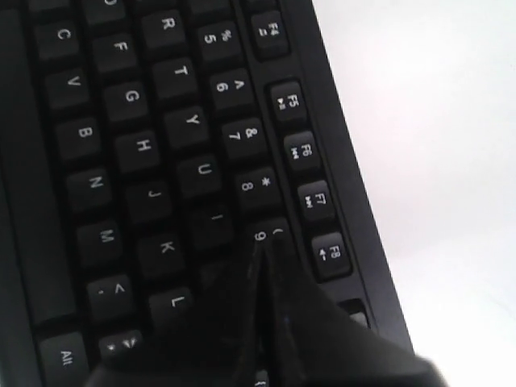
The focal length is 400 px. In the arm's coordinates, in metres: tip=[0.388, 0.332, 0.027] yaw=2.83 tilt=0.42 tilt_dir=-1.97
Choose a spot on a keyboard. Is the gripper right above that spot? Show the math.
Keyboard: pixel (172, 129)
Going straight down, the gripper lands at: (258, 278)
Gap right in the image ≈ -0.031 m
Gap up in the image ≈ 0.052 m
Image right, in the arm's axes = (cos(yaw), sin(yaw)) = (cos(2.83), sin(2.83)) = (-0.952, 0.307)
Image up, in the arm's axes = (-sin(yaw), cos(yaw)) = (-0.307, -0.952)
Move = gap right · image right + gap up · image up = -0.031 · (-0.952, 0.307) + 0.052 · (-0.307, -0.952) = (0.014, -0.059) m
Goal = tip + move = (0.388, 0.332) + (0.014, -0.059) = (0.402, 0.273) m
Length of the move = √(0.014² + (-0.059)²) = 0.061 m
Lined up (within 0.02 m)? 0.061 ≥ 0.02, so no
